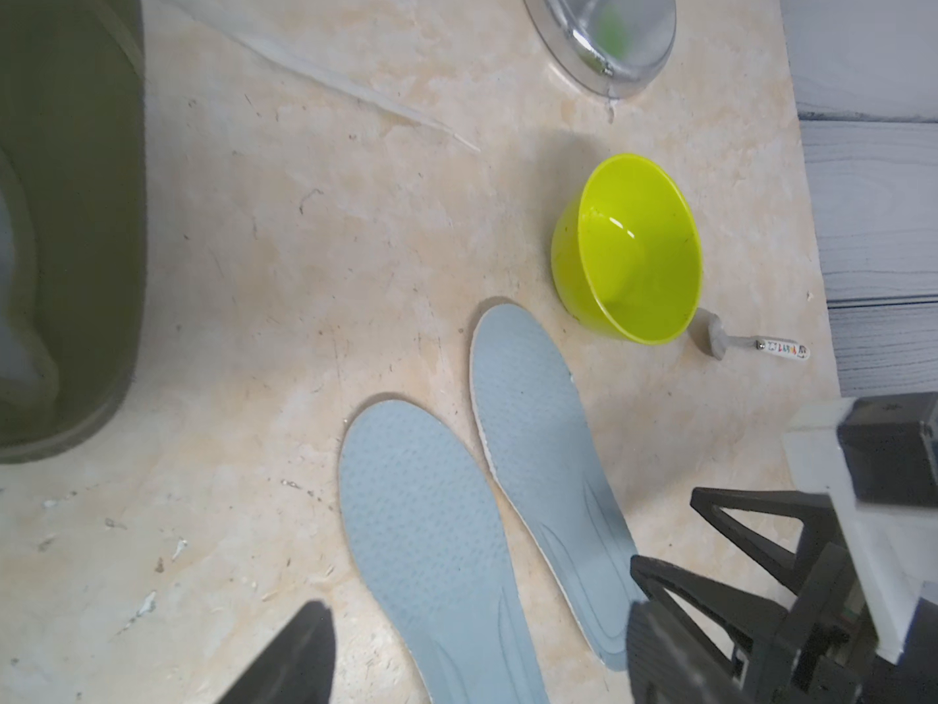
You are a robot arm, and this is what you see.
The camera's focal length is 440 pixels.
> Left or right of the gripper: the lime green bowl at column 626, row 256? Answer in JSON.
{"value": "right"}
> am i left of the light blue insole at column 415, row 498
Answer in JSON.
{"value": false}
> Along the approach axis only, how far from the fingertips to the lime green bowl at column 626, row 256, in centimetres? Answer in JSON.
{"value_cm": 25.5}
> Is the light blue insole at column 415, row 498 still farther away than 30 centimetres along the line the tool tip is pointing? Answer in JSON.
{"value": false}
